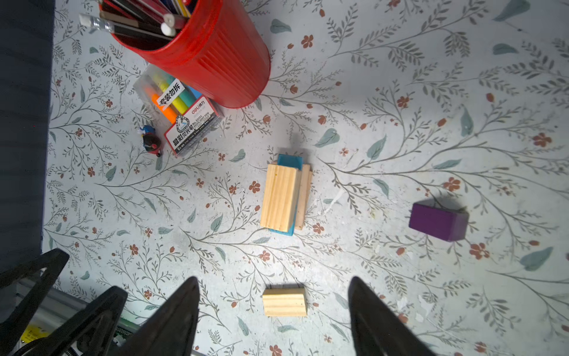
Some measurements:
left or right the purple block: right
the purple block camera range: 21.5 centimetres
